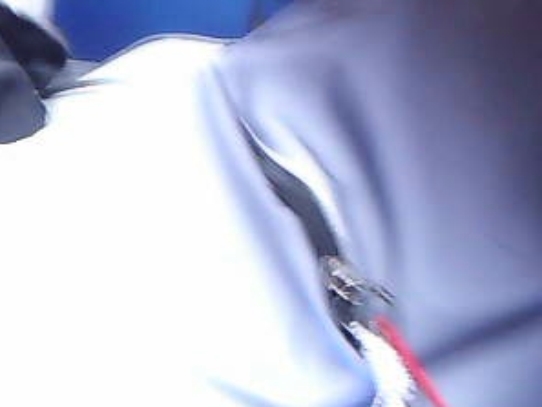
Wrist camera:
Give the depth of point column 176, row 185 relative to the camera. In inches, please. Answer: Depth: 17.4 in.
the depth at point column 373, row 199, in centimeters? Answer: Somewhere near 37.3 cm.
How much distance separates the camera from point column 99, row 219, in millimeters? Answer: Maybe 439 mm.
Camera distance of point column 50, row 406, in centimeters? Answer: I'd estimate 37.6 cm.
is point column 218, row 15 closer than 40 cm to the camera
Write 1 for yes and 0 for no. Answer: 0
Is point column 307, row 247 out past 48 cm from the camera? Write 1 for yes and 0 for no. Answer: 0
